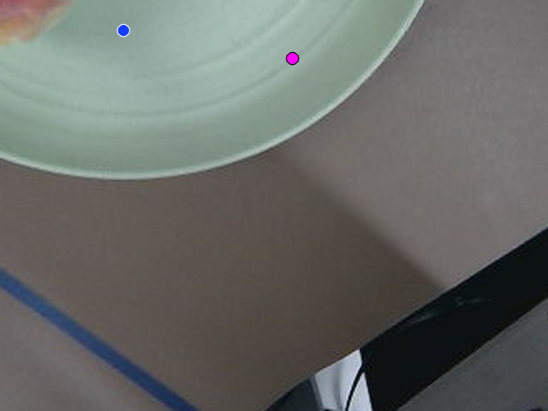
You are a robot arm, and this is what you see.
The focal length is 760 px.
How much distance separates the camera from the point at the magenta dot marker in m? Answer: 0.288 metres
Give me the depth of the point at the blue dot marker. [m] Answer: 0.287 metres
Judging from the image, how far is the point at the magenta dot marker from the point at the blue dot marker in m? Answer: 0.066 metres
